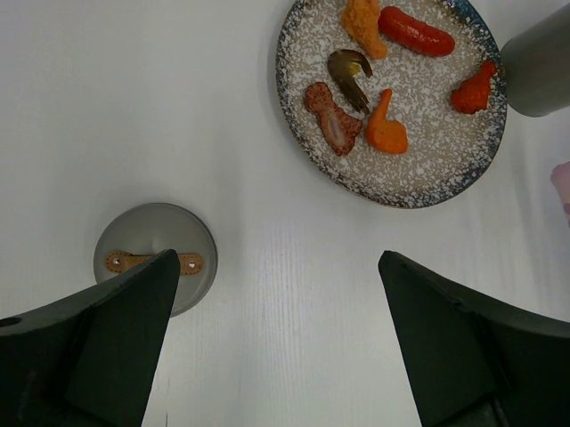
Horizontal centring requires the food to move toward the left.
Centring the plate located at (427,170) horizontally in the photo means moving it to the left.
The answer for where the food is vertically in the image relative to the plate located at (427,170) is up.
